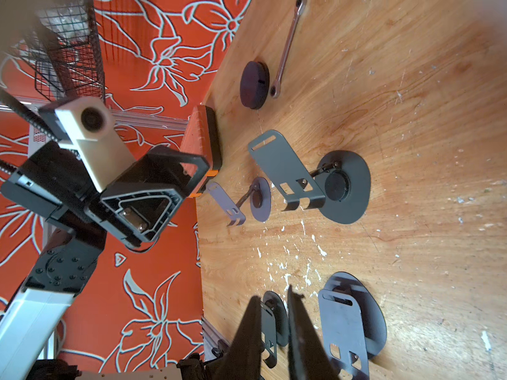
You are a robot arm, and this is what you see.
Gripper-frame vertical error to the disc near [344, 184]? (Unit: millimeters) down: 23 millimeters
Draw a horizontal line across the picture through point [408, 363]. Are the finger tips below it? no
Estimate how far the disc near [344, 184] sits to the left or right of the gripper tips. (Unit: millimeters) right: 82 millimeters
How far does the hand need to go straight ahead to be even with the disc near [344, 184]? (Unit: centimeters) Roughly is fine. 16 centimeters
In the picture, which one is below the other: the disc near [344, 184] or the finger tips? the finger tips
